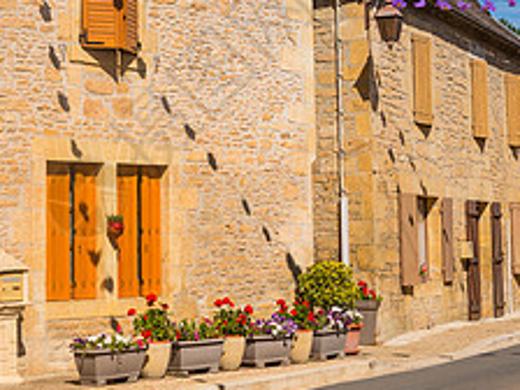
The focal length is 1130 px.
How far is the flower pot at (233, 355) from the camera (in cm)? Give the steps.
Opposite edges: (235, 335), (230, 371)
Actual size ≈ 41.5 cm
Size in pixels = √((235 − 230)² + (371 − 335)²) = 36 px
Depth = focal length × actual size / size in pixels = 1130 × 41.5 / 36 = 1302.6 cm
